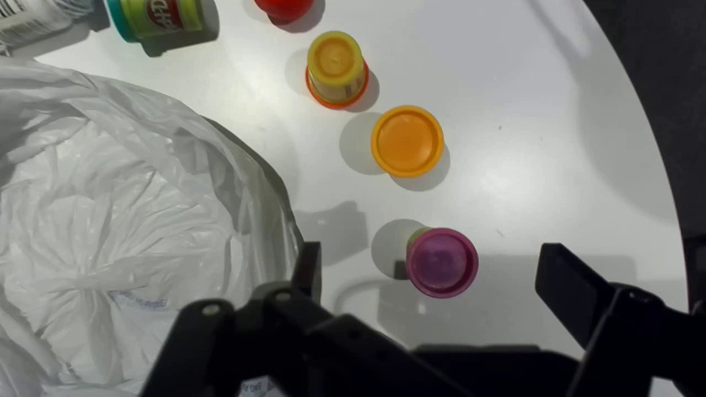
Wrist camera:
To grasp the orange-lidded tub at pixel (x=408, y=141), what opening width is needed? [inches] About 2.0 in
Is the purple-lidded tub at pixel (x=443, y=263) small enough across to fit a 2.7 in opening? Yes
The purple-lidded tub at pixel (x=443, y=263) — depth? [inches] About 11.1 in
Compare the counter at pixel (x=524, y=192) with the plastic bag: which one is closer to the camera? The plastic bag
